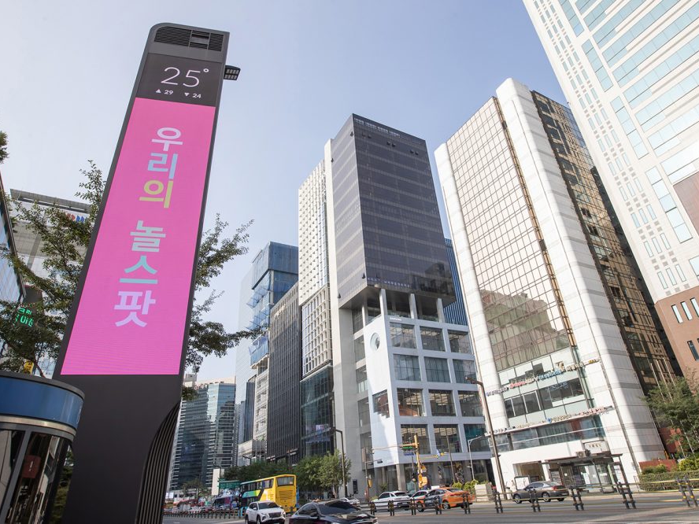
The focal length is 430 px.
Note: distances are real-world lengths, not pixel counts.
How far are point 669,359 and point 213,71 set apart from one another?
65.3 metres

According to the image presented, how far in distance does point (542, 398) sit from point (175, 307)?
53.7 metres

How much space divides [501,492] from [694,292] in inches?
1136

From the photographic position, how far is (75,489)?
9241 mm

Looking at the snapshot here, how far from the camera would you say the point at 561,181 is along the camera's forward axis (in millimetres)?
61674

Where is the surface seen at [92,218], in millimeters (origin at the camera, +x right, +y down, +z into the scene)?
(-12754, -2171, 21410)

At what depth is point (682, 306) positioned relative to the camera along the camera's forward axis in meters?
45.0

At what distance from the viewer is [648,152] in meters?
50.2

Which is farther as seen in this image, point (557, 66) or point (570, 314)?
point (557, 66)

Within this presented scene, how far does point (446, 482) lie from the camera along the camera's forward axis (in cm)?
7176

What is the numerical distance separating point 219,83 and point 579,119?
58.5 meters

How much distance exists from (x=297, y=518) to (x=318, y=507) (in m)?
1.64

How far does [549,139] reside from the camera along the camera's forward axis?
66.5 m

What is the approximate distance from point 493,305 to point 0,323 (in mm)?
58611

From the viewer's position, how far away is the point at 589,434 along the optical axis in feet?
158

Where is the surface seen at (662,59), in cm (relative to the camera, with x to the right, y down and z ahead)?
(3719, -2409, 5072)

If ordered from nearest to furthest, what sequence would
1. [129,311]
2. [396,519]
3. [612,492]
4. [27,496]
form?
1. [27,496]
2. [129,311]
3. [396,519]
4. [612,492]

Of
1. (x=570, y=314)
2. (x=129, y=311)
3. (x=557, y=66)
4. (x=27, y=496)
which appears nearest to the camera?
(x=27, y=496)

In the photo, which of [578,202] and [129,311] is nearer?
[129,311]

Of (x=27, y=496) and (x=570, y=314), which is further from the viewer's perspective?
(x=570, y=314)

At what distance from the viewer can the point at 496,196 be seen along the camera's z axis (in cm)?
6776

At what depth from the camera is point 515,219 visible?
207 feet

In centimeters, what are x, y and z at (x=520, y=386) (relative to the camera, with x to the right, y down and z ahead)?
(2284, 1663, 5705)
